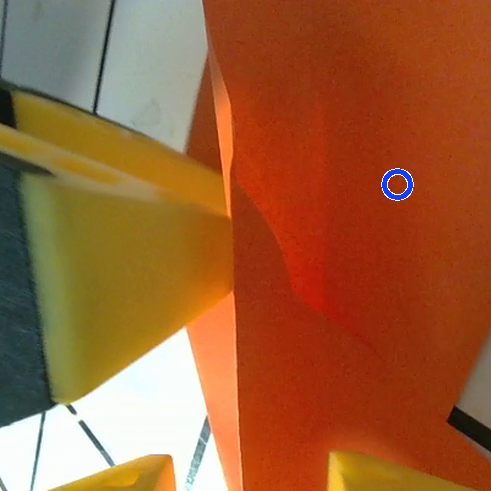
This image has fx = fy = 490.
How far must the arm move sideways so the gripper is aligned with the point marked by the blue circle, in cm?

right: 3.1 centimetres

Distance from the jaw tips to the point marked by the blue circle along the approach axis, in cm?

3.1 centimetres

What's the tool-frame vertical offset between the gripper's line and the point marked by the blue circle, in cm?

up: 4.9 centimetres

